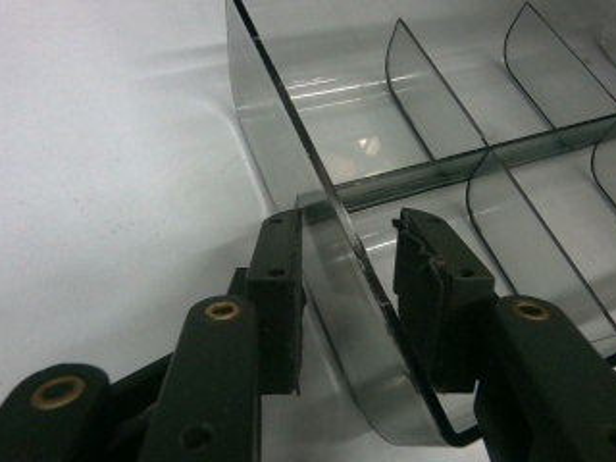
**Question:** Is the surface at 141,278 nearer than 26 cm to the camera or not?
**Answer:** yes

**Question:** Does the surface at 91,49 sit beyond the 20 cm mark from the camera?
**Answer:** no

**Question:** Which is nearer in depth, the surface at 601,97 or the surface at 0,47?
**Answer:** the surface at 0,47

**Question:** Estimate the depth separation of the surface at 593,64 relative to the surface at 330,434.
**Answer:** about 10.0 cm

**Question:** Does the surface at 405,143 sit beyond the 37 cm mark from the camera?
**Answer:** no

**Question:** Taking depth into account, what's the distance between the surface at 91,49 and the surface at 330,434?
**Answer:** about 15.2 cm

